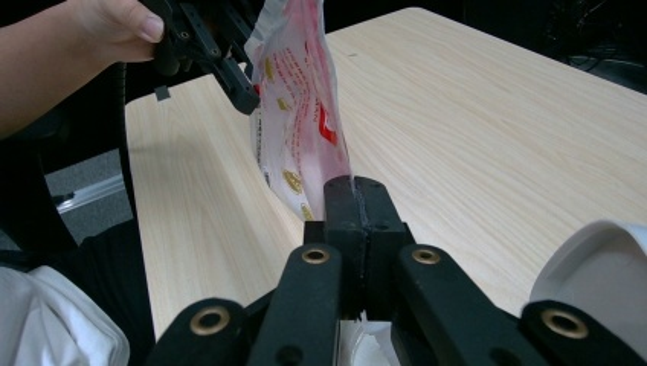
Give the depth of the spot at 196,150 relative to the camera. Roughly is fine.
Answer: 43 cm
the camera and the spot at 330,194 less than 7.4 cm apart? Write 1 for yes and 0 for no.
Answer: 0
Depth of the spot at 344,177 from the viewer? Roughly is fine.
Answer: 12 cm
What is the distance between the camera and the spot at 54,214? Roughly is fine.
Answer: 48 cm
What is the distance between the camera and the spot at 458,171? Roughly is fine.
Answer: 35 cm
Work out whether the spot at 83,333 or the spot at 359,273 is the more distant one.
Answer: the spot at 83,333
